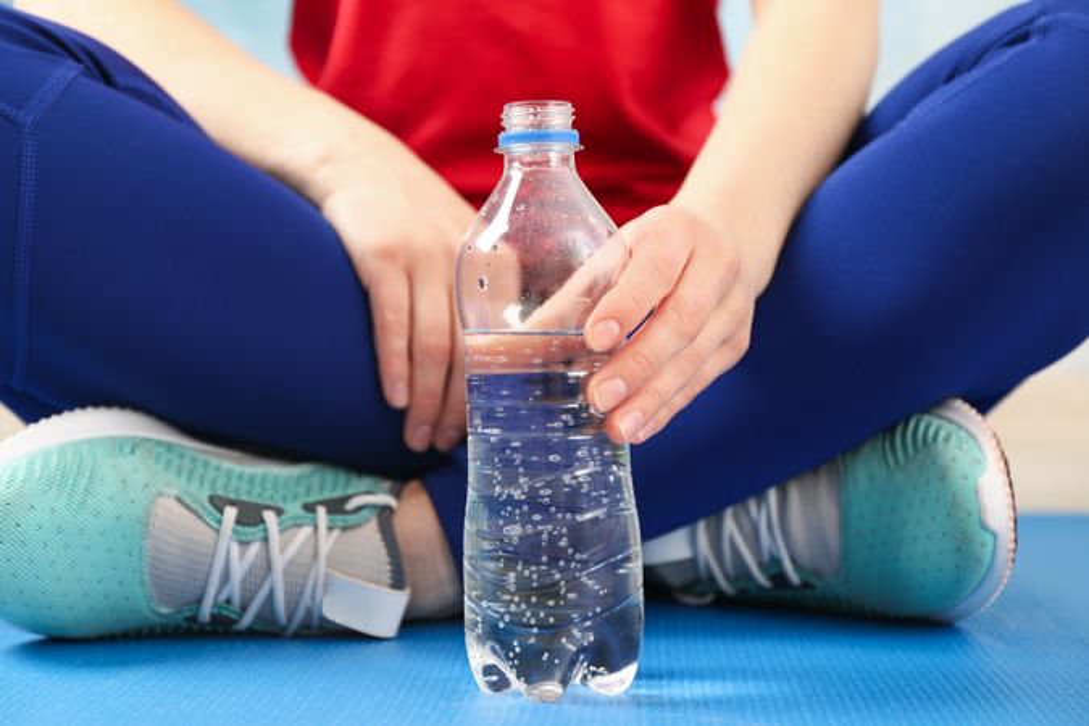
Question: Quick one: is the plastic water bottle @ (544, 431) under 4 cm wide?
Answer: no

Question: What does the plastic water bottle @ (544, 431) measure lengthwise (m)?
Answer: 0.23 m

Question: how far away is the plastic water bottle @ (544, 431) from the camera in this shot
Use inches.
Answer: 33 in

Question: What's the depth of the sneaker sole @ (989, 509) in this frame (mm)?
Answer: 911 mm

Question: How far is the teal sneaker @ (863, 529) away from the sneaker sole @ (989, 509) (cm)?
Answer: 6 cm

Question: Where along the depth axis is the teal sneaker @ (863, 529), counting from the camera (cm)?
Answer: 95 cm

